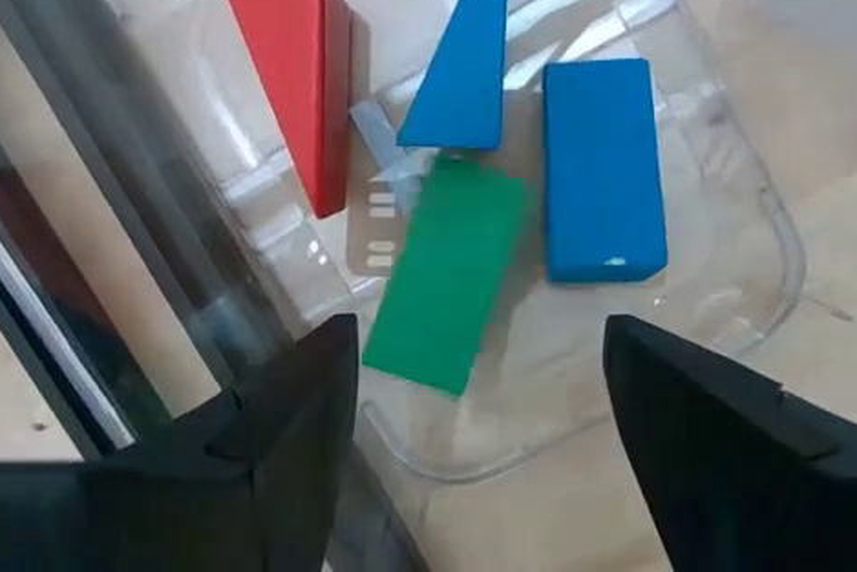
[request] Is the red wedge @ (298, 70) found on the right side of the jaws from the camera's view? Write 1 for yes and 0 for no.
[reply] 0
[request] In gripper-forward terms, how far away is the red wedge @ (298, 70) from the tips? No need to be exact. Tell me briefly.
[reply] 60 mm.
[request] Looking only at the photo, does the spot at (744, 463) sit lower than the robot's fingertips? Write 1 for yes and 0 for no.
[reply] 1.
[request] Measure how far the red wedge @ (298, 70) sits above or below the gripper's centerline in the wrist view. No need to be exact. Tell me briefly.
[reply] Estimate: 47 mm up.
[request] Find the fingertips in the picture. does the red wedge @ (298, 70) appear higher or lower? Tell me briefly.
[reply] The red wedge @ (298, 70) is higher in the picture.
